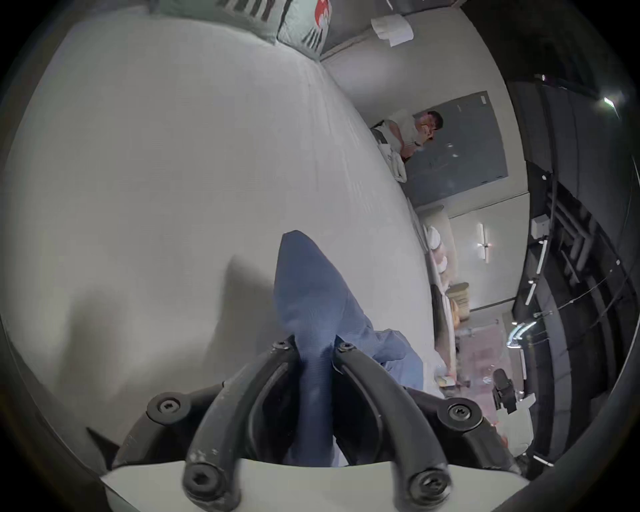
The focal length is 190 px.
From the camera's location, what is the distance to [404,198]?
1.25m

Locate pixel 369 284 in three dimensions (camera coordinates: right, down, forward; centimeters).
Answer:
(9.2, 5.4, 34.6)

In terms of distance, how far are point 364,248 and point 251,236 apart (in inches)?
9.84

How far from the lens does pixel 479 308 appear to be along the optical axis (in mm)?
4176

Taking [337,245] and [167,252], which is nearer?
[167,252]

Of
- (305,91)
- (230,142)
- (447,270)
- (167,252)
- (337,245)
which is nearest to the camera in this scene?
(167,252)

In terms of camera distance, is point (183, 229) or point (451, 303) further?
point (451, 303)

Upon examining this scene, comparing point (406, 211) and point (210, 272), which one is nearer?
point (210, 272)

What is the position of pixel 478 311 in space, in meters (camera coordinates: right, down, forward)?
(4.758, 1.684, 4.238)

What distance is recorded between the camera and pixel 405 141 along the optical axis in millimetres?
1434

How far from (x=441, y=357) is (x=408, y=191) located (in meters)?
2.54

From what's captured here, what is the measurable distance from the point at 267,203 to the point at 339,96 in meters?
0.91

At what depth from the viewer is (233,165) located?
6.62 inches

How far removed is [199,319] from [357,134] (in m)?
0.83

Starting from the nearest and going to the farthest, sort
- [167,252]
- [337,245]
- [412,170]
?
1. [167,252]
2. [337,245]
3. [412,170]

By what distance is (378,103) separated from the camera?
1926mm

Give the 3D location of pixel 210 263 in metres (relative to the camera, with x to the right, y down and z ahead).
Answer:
(-0.085, 0.006, 0.131)

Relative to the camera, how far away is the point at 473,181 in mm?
2258

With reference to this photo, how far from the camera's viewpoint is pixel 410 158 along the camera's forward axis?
241.5cm

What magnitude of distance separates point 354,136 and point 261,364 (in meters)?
0.76

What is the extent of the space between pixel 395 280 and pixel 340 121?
549 millimetres

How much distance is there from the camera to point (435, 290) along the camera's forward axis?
189.7 centimetres

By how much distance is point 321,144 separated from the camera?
0.35 metres
